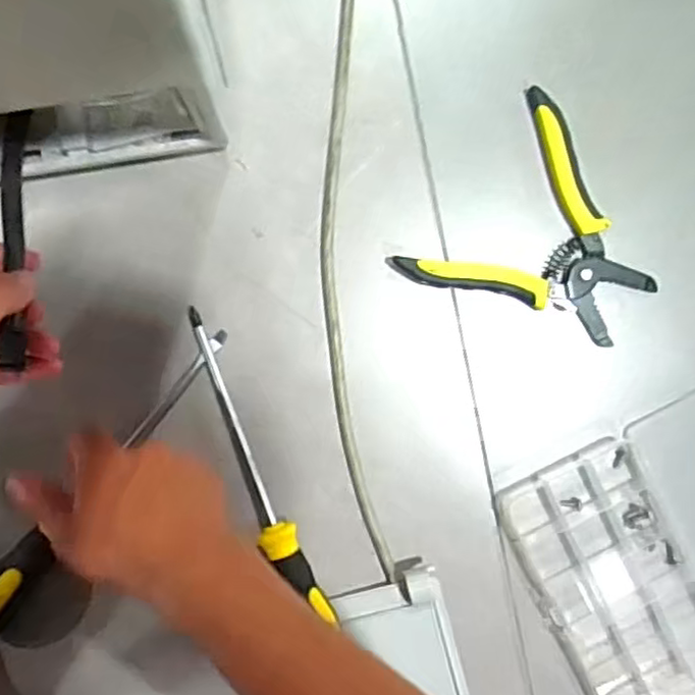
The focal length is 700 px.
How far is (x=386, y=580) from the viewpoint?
456 millimetres

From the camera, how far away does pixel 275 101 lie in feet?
1.47

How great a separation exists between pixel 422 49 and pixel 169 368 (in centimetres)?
26.7

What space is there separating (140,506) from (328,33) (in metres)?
0.31

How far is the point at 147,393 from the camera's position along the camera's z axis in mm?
450

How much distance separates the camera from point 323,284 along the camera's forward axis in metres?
0.46

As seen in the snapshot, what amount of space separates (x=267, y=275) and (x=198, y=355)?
0.224ft

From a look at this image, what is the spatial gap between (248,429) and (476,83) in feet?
0.90

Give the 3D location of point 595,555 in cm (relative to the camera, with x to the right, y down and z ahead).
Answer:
(16.7, 14.1, 47.1)

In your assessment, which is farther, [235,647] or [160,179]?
[160,179]

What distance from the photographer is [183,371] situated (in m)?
0.45

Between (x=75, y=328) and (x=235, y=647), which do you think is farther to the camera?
(x=75, y=328)

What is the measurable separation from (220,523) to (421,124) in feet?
0.93

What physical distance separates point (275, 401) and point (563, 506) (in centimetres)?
20.4

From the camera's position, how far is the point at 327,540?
1.498ft

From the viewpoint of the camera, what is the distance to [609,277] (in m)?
0.46

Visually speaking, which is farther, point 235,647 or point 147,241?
point 147,241

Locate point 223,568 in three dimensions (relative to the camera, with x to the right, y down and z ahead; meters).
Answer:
(-0.057, 0.101, 0.319)

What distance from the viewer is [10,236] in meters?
0.38

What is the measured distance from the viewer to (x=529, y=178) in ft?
1.50

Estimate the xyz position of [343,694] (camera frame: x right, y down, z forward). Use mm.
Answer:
(-1, 137, 276)
